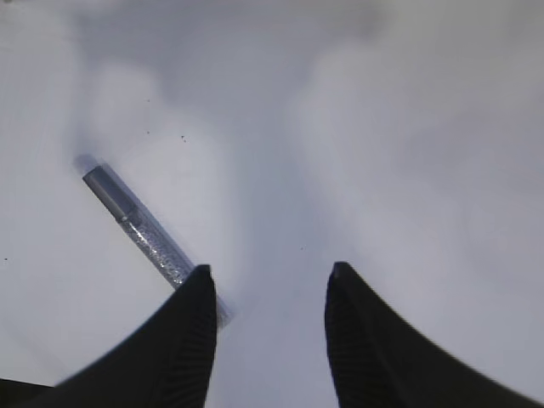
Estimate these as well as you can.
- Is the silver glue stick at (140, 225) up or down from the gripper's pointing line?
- down
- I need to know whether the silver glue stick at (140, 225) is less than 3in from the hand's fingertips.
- no
